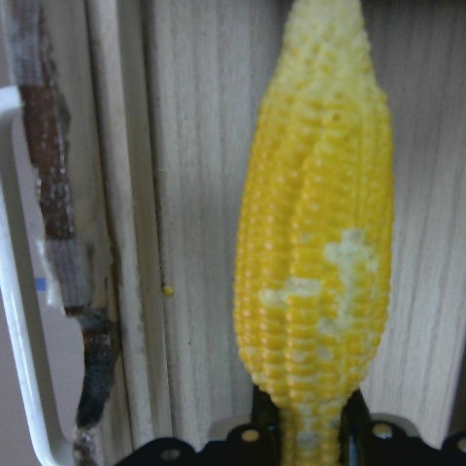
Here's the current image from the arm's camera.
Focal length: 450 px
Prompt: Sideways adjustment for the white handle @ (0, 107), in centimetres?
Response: 10.1 cm to the left

